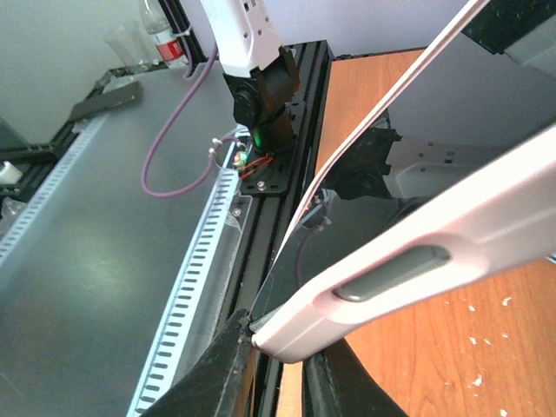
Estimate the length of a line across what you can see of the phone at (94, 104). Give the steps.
Physical span ≈ 17.8 cm
Edges: (69, 114), (142, 88)
Span in the image = √((142 - 69)² + (114 - 88)²) = 77 px
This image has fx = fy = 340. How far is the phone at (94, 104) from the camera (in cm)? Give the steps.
Depth = focal length · physical span / span in the image = 340 · 17.8 / 77 = 78.6 cm
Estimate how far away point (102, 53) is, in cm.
84.5
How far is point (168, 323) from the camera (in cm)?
39.3
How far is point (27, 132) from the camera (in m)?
1.144
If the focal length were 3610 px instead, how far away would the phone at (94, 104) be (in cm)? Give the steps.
Depth = focal length · physical span / span in the image = 3610 · 17.8 / 77 = 834.5 cm
